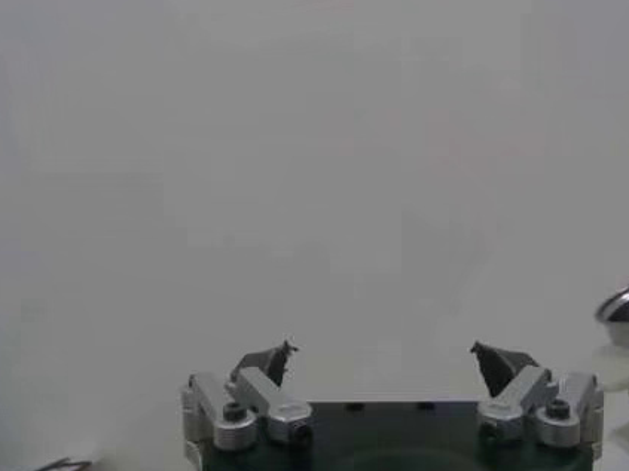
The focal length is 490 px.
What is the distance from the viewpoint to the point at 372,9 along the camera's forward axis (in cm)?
71.8

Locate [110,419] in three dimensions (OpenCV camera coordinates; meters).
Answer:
(-0.290, 0.264, 0.722)

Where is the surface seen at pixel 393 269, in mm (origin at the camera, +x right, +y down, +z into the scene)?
(114, 49, 694)

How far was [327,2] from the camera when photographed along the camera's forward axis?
72.3 cm

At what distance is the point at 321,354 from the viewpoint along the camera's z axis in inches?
27.38

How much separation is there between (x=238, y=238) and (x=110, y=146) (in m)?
0.236

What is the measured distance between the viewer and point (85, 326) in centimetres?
73.7

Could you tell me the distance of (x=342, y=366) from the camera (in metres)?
0.692

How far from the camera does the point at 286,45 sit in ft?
2.378

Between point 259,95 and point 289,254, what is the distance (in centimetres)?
23.6

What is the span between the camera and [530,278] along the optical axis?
2.244 ft

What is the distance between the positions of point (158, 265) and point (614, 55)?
74.6cm

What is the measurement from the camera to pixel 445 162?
69.9cm

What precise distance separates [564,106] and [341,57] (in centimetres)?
33.9

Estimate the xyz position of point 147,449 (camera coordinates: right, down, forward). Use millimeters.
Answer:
(-235, 304, 711)

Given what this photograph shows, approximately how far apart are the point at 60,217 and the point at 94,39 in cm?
27.1

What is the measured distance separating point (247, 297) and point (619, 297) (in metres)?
0.470

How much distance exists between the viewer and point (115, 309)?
2.401 feet
